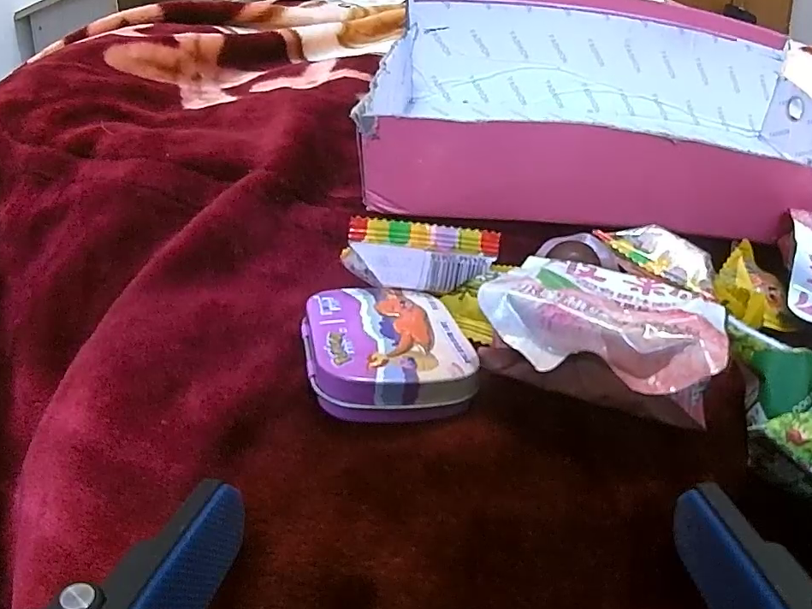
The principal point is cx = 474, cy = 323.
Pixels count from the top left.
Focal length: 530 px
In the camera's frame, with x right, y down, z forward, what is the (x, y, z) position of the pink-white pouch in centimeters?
(3.9, -0.1, 13.2)
